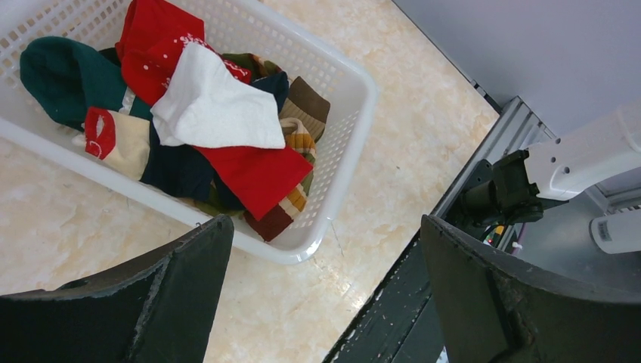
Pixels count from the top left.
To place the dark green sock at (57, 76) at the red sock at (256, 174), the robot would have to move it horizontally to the right in the image.
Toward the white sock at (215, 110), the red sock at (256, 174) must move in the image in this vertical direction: up.
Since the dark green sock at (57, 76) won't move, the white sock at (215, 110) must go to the left in the image to meet it.
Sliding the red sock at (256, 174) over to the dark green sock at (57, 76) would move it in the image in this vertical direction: up.
